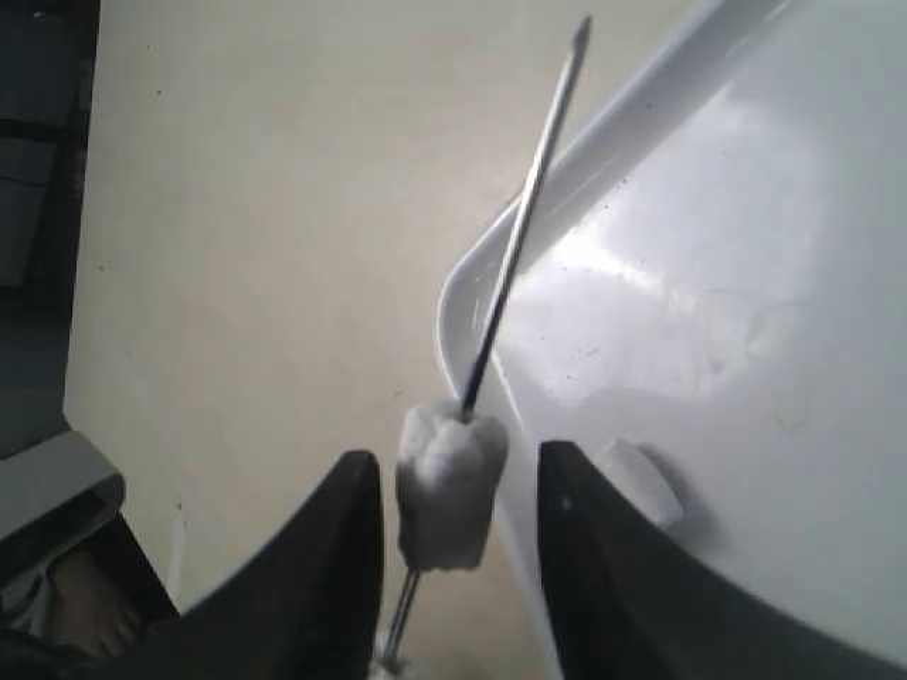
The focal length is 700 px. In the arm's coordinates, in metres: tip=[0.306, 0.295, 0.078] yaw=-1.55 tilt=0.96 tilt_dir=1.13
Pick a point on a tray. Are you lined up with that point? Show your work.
Tray: pixel (706, 312)
Where the gripper would land if it went straight down: (729, 453)
Offset right in the image ~ -0.007 m
Offset up in the image ~ 0.036 m
Image right, in the arm's axes = (cos(yaw), sin(yaw)) = (cos(-1.55), sin(-1.55)) = (0.021, -1.000)
Image up, in the arm's axes = (-sin(yaw), cos(yaw)) = (1.000, 0.021)
Move = offset right * image right + offset up * image up = -0.007 * (0.021, -1.000) + 0.036 * (1.000, 0.021) = (0.036, 0.008) m
New position = tip + move = (0.306, 0.295) + (0.036, 0.008) = (0.342, 0.303) m
Distance to move = sqrt(0.036**2 + 0.008**2) = 0.037 m
Lined up (within 0.02 m)? 0.037 >= 0.02, so no
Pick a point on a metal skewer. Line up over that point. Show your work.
Metal skewer: pixel (581, 38)
Where the gripper would land if it went straight down: (729, 453)
Offset right in the image ~ -0.049 m
Offset up in the image ~ 0.119 m
Image right, in the arm's axes = (cos(yaw), sin(yaw)) = (cos(-1.55), sin(-1.55)) = (0.021, -1.000)
Image up, in the arm's axes = (-sin(yaw), cos(yaw)) = (1.000, 0.021)
Move = offset right * image right + offset up * image up = -0.049 * (0.021, -1.000) + 0.119 * (1.000, 0.021) = (0.118, 0.051) m
New position = tip + move = (0.306, 0.295) + (0.118, 0.051) = (0.424, 0.346) m
Distance to move = sqrt(0.118**2 + 0.051**2) = 0.129 m
Lined up to begin with (within 0.02 m)? 0.129 >= 0.02, so no
